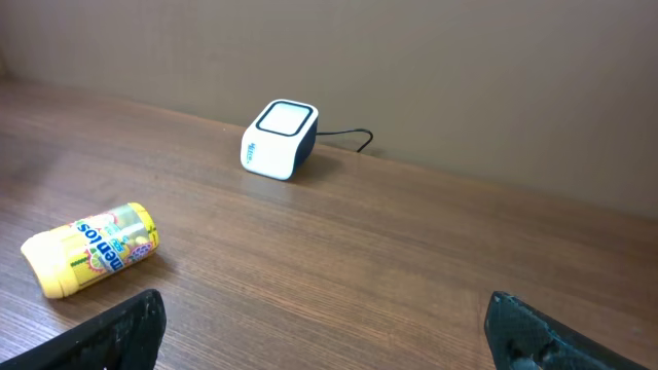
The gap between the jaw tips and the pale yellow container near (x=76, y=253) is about 27.4 cm.
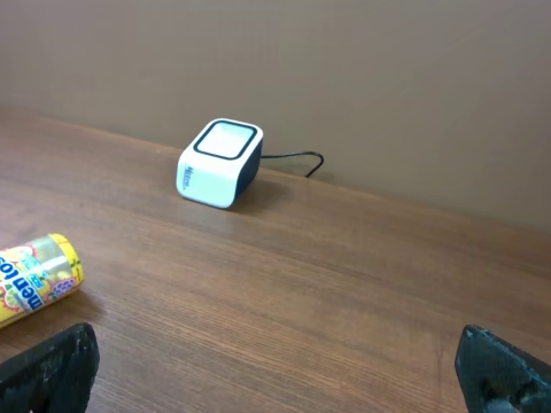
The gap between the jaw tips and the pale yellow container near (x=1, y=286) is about 27.6 cm.
